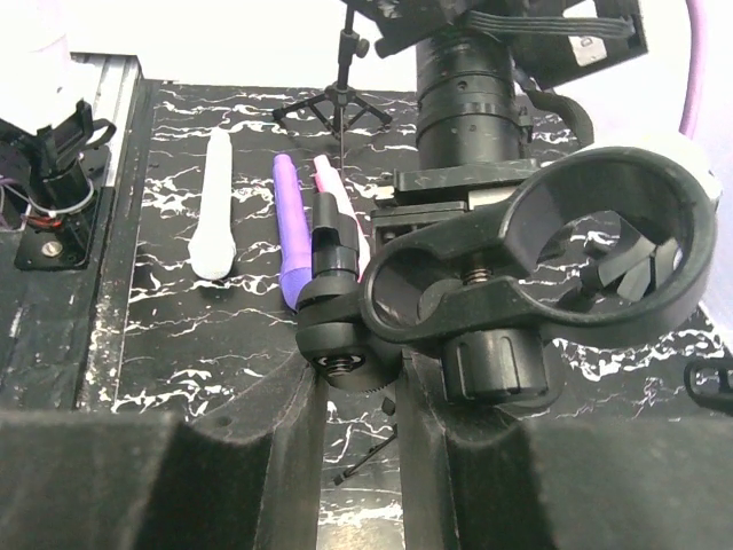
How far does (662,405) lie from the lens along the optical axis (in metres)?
0.497

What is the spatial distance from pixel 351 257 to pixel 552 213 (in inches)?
1.86

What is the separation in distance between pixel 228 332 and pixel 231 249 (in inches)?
3.66

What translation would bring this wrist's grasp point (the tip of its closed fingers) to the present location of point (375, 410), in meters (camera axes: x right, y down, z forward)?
(0.009, 0.110, 0.296)

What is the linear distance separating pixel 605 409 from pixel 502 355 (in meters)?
0.488

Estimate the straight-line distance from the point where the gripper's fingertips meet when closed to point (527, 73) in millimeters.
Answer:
179

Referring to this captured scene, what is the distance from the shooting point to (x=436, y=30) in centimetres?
22.5

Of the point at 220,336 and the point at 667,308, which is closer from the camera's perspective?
the point at 667,308

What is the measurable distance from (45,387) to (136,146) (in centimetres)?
34.3

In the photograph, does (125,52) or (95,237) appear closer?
(95,237)

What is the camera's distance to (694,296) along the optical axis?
0.068m

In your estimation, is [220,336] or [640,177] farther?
[220,336]

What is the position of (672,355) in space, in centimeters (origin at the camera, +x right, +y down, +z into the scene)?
(37.0, 9.2, 53.7)

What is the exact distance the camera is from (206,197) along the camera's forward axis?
0.526 meters

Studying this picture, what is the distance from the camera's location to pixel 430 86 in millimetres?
251

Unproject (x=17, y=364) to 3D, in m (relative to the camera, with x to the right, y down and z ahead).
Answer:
(-0.330, 0.080, 0.419)

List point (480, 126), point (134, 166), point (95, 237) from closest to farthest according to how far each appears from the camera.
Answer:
1. point (480, 126)
2. point (95, 237)
3. point (134, 166)

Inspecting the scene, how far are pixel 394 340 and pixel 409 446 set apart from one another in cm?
2.6

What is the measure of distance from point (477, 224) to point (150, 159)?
0.610 m

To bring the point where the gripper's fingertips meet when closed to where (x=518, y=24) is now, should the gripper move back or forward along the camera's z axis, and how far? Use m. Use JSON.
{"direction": "forward", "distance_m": 0.073}

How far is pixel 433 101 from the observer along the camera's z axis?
0.248 m

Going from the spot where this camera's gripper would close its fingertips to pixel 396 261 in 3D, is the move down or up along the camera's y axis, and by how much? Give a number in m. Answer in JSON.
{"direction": "up", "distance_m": 0.023}

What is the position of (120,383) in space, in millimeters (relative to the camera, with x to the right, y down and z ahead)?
(-234, 98, 423)

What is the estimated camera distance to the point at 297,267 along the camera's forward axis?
470 millimetres

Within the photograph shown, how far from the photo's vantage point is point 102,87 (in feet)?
2.180

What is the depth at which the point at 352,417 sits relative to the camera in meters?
0.437

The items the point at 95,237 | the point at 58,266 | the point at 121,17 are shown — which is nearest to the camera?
the point at 58,266
